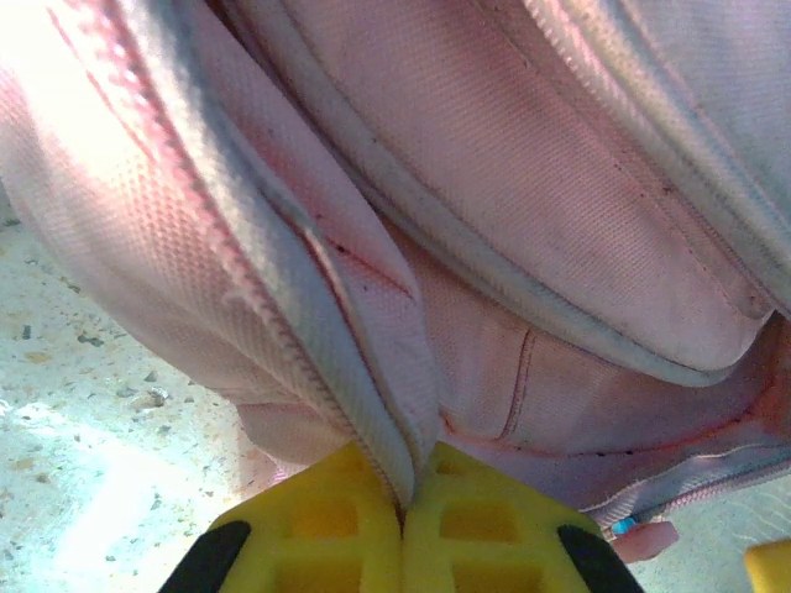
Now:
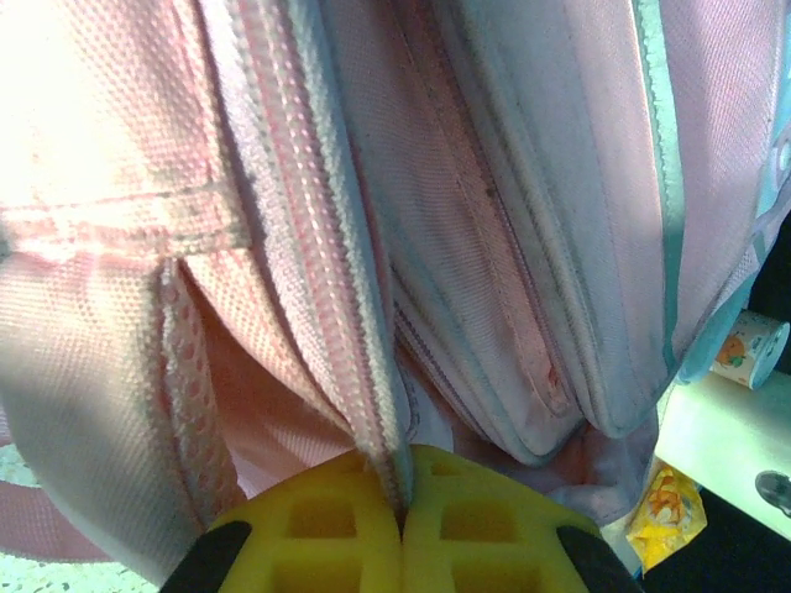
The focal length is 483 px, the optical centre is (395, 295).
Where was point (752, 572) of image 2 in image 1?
out of view
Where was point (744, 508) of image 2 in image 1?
out of view
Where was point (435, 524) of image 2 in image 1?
on the gripper
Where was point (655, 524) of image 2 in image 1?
out of view
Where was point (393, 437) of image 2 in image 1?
moved
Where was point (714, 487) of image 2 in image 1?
out of view
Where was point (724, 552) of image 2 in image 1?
out of view
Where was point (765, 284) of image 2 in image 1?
out of view
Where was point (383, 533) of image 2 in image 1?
on the gripper
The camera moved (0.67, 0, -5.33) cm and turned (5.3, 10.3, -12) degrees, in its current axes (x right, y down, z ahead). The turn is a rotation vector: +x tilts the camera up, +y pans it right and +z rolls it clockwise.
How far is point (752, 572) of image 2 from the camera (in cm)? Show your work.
In image 1: out of view, so can't triangulate
Depth by eye ≈ 74.8 cm
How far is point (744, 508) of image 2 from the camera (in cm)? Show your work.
In image 1: out of view, so can't triangulate
Depth by eye ≈ 50.1 cm
